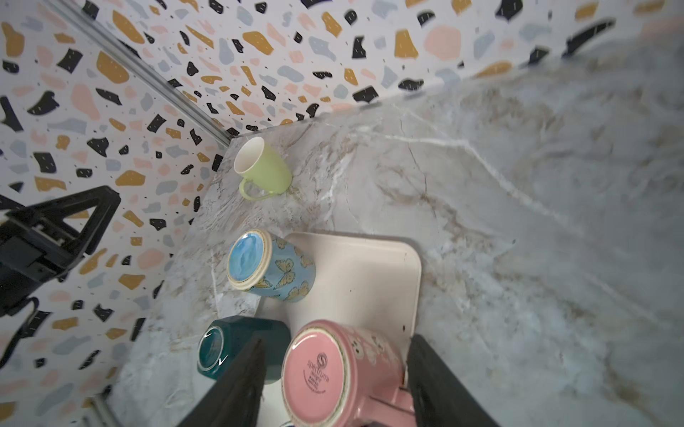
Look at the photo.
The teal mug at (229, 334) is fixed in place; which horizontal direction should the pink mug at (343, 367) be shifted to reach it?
Left
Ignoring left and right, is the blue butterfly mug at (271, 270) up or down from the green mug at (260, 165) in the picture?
Down
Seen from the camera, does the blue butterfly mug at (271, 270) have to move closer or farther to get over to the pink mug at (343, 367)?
Closer
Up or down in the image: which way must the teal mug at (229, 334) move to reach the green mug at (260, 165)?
Up
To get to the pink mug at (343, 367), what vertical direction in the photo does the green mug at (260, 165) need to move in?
Down
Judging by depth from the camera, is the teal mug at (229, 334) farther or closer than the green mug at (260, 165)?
Closer
